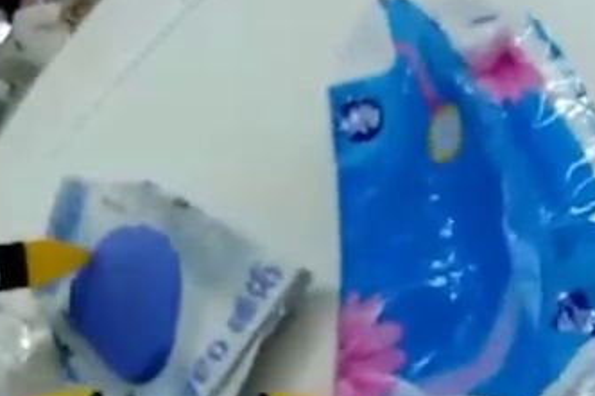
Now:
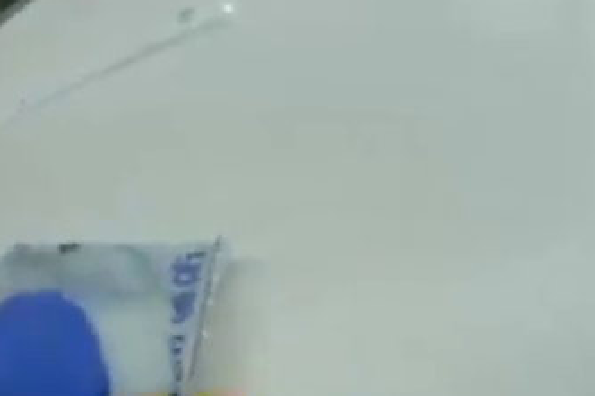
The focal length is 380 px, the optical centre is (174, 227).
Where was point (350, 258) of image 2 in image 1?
out of view
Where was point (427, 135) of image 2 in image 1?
out of view
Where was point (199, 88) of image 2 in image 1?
[218, 11]
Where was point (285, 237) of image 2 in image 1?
[317, 13]
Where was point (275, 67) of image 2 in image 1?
out of view
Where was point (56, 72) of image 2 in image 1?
[91, 88]
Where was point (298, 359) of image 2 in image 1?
[365, 37]
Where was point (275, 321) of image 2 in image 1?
[339, 36]
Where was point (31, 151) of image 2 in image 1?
[100, 127]
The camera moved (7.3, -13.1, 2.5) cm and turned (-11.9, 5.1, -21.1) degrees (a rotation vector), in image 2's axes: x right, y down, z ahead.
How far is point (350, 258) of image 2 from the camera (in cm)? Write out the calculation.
Match in image 1: out of view, so can't triangulate
Depth by eye ≈ 12.7 cm
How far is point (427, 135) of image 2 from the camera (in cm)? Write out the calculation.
Match in image 1: out of view, so can't triangulate
Depth by eye ≈ 13.0 cm
